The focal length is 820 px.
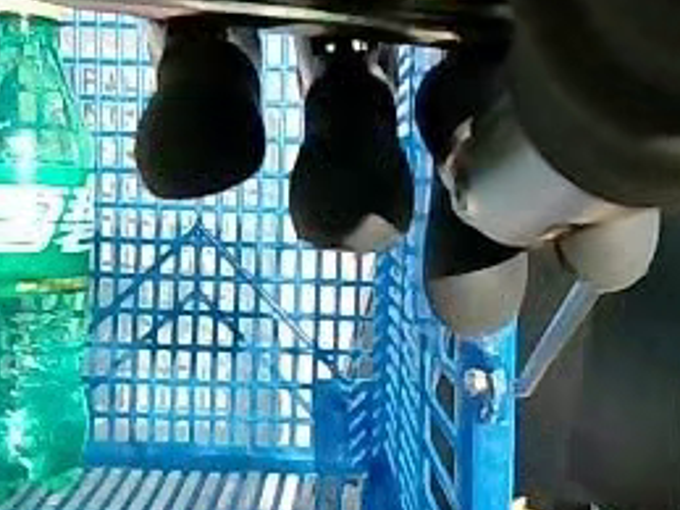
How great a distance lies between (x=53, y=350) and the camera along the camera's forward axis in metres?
0.369

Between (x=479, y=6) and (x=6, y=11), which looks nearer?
(x=479, y=6)

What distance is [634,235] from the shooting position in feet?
0.411

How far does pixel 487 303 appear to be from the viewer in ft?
0.443

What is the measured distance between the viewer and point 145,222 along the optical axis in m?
0.461

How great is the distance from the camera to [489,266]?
0.132m

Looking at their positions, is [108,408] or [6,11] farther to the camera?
[108,408]

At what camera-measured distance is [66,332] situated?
0.374 meters

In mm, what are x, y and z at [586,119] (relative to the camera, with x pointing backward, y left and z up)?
(-77, -23, 13)

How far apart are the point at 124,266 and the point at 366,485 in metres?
0.180

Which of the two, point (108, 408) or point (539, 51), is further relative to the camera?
point (108, 408)

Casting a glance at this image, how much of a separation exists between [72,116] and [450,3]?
289 mm

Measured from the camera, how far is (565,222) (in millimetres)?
107

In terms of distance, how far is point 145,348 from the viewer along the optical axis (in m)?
0.471

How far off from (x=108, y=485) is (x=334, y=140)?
35.2 cm

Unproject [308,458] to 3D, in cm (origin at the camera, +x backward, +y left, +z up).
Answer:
(-46.5, 1.8, -11.6)

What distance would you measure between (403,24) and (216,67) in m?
0.030

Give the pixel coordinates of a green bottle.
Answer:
(22, 248)
